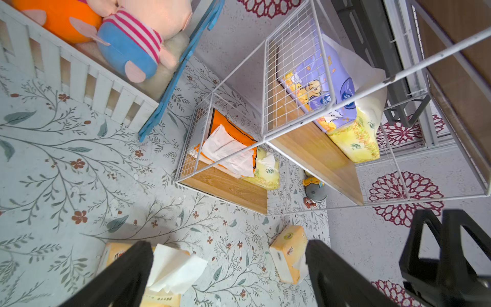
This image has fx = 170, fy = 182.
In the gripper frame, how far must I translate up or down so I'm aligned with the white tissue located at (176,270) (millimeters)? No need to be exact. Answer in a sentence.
Aligning the fingers with the white tissue located at (176,270), as seen in the wrist camera, takes a vertical move of 157 millimetres down.
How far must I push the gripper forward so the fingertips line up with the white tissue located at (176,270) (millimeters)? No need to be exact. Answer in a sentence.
Depth-wise, along the approach, the white tissue located at (176,270) lies in front of the fingers by 81 millimetres.
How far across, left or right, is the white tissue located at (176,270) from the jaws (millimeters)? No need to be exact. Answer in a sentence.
Compared with the fingertips, the white tissue located at (176,270) sits off to the side by 79 millimetres to the left.
